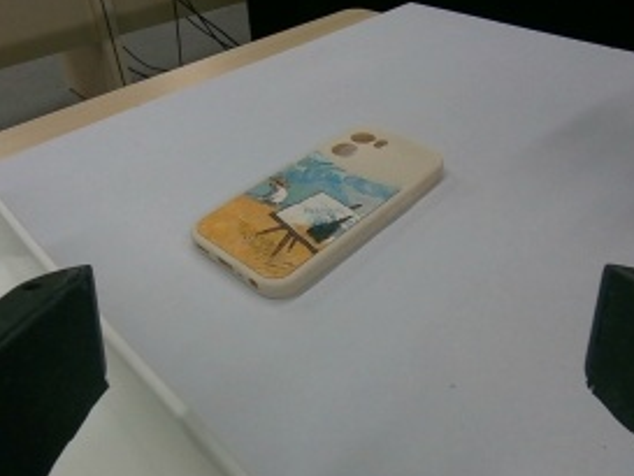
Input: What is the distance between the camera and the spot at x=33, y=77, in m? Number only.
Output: 2.183
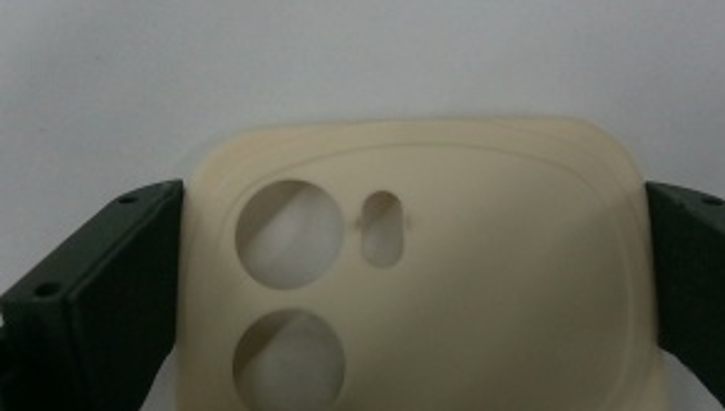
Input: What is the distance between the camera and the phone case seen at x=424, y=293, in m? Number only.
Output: 0.085
